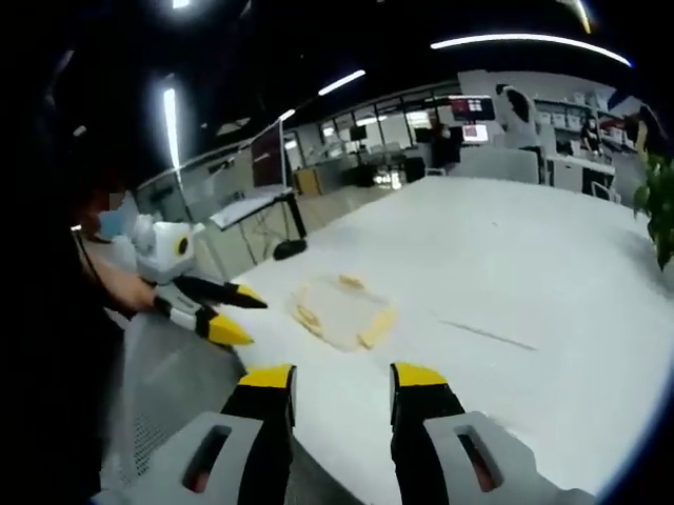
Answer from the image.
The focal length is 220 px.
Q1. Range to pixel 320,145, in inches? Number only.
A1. 203.0

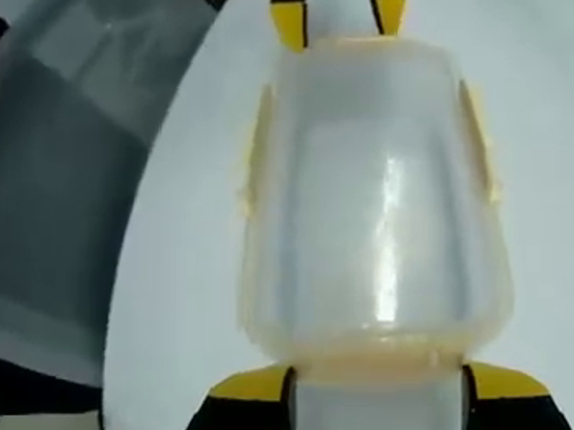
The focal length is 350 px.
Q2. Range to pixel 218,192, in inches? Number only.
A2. 10.1

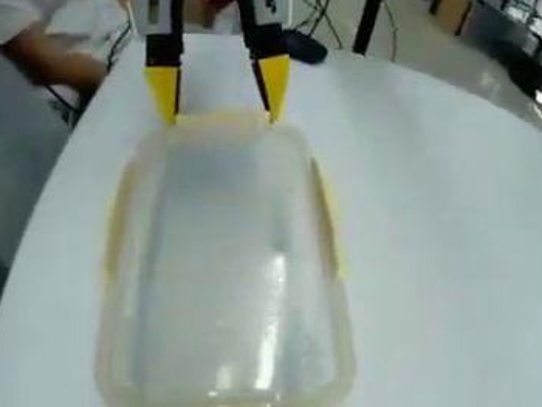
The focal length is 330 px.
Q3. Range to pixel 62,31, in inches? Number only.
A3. 21.0

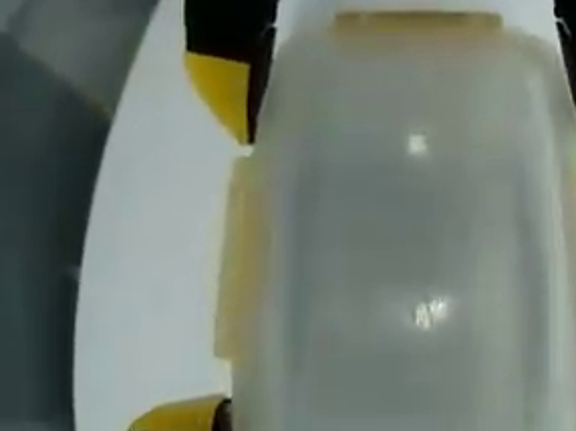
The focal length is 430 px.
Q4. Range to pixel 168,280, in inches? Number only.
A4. 8.4

